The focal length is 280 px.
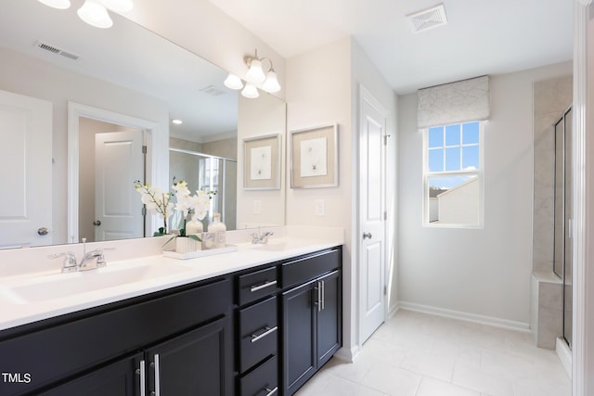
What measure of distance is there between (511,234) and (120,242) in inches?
128

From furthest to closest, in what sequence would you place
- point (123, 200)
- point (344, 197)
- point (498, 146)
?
point (498, 146), point (344, 197), point (123, 200)

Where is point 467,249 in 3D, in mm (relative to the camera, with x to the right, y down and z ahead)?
(1774, 541, 2918)

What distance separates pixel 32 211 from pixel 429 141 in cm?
336

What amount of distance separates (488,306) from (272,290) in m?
2.52

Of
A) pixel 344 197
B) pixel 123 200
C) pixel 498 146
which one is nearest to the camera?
pixel 123 200

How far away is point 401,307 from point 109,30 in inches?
139

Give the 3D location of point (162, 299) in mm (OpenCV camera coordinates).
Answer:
(-471, 355, 984)

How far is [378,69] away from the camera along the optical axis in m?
2.68

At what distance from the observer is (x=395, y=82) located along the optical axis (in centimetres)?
296

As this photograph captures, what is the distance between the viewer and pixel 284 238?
234 cm

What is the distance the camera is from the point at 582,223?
4.10ft

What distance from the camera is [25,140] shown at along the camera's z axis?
1.12 metres

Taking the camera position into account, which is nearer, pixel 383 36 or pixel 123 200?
pixel 123 200

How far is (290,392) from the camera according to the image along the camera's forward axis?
1600 millimetres

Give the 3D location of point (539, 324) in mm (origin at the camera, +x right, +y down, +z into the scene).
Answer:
(2025, 1053, 2338)

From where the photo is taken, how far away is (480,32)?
2.11 m

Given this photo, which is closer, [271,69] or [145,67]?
[145,67]

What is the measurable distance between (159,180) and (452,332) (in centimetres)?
282

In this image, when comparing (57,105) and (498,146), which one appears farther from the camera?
(498,146)

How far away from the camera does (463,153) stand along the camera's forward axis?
2.99 metres

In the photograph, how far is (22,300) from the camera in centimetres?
93

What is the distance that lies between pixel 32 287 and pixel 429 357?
2473mm
